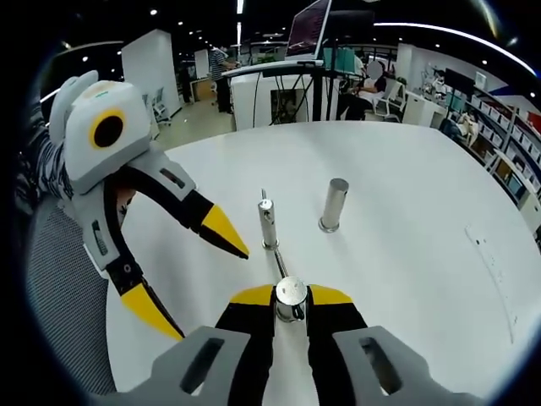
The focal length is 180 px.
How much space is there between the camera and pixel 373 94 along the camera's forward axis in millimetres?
1691

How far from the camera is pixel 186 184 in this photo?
0.133m

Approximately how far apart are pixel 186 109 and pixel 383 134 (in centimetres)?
492.5

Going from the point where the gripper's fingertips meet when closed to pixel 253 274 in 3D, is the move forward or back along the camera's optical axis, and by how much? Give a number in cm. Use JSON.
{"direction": "forward", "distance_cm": 5.0}

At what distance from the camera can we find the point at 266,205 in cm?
15.2

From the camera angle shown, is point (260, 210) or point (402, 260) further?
point (402, 260)

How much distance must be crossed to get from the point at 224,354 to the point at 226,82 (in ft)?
11.713

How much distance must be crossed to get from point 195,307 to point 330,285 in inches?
5.50

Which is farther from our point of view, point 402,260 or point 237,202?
point 237,202

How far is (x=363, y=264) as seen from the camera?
0.583 ft

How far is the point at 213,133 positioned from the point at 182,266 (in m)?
2.545

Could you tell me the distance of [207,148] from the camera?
374mm

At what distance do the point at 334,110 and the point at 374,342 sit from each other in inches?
88.76

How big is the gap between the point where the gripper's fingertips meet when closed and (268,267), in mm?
58

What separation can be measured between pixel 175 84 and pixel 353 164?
482.9 centimetres

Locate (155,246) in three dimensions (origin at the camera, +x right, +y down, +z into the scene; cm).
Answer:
(-17.0, 5.4, 19.5)

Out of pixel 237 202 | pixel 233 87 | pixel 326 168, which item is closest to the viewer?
pixel 237 202

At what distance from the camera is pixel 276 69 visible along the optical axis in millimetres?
359

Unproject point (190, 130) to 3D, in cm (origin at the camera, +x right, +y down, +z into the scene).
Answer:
(-149.7, -125.7, 248.9)

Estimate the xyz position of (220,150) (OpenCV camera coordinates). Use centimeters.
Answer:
(-13.4, -12.5, 36.4)

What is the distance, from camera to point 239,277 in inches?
6.79

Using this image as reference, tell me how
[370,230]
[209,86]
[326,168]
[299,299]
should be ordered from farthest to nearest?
1. [209,86]
2. [326,168]
3. [370,230]
4. [299,299]

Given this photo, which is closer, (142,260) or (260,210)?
(260,210)

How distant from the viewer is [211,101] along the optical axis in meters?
3.812

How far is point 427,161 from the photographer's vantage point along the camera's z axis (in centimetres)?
34.7

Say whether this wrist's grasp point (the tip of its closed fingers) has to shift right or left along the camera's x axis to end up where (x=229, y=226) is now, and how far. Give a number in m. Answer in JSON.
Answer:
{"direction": "left", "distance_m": 0.046}

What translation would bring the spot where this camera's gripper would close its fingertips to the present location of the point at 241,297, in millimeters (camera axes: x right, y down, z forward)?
(-26, -11, -36)
